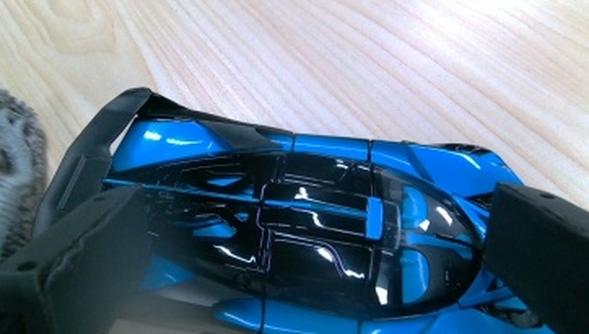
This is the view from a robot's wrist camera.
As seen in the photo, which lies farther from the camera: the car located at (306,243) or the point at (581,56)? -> point at (581,56)
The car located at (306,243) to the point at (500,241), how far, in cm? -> 4.5
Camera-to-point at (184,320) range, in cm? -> 9.1
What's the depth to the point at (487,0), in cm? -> 18.8
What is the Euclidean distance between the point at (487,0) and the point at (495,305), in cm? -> 16.3
